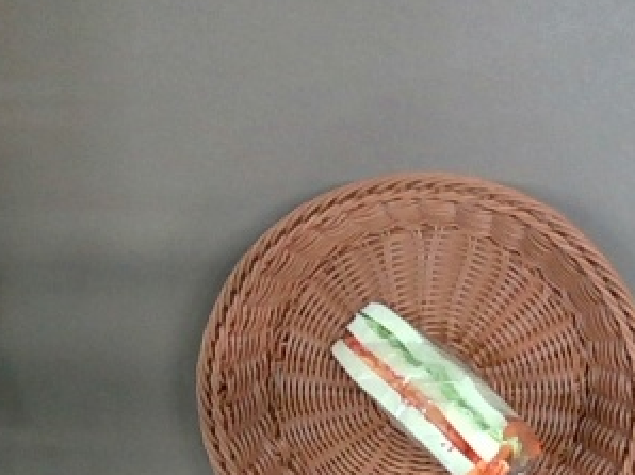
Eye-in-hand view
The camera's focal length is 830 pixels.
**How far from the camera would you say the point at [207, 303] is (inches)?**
Roughly 23.4 in.

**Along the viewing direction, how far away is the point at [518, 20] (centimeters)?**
About 53.5 cm.

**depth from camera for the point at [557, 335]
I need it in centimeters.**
54.5 cm from the camera.

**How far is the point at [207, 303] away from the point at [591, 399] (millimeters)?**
Close to 275 mm.

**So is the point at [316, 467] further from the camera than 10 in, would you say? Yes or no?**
Yes.

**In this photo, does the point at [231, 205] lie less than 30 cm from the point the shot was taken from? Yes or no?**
No.

